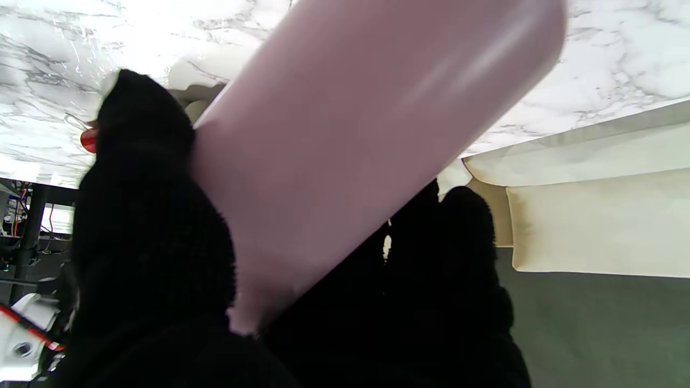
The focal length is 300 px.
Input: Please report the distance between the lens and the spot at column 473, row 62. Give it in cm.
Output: 7.4
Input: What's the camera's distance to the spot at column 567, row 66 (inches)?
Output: 9.4
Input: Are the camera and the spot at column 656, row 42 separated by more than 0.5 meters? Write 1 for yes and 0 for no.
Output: 0
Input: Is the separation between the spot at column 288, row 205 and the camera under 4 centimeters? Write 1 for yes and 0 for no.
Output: 0
